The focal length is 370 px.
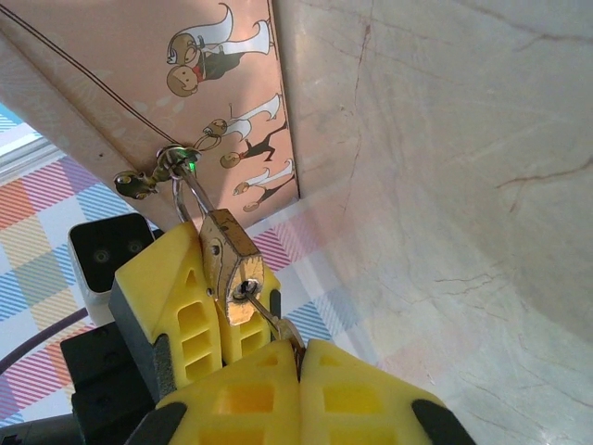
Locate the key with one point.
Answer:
(265, 311)

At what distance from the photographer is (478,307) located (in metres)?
0.10

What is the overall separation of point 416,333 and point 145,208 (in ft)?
0.44

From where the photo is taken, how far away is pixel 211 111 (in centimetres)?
13.9

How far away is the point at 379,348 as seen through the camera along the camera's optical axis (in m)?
0.27

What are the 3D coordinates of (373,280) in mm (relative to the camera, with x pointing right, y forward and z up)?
(42, 186, -29)

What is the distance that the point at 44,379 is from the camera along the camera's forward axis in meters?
0.72

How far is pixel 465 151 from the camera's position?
0.232ft

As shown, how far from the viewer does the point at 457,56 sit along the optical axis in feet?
0.20

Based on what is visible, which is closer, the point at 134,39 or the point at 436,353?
the point at 134,39

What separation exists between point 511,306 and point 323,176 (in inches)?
4.28

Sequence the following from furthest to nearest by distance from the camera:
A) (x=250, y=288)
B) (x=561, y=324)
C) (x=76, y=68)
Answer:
(x=250, y=288) > (x=76, y=68) > (x=561, y=324)

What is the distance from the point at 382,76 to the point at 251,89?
0.07 metres

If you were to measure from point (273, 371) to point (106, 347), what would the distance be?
0.12 metres

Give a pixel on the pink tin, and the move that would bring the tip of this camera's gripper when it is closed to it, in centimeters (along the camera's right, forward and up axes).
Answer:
[140,73], offset (-4.8, 1.8, 8.1)

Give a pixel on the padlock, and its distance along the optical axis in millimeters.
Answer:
(226, 251), 117 millimeters

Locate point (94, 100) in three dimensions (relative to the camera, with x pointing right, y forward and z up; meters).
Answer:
(-0.061, 0.110, 0.038)

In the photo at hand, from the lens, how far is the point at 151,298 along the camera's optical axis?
0.12 m

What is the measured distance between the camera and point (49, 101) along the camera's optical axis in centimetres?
10.4

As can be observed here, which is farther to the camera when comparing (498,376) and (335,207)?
(335,207)
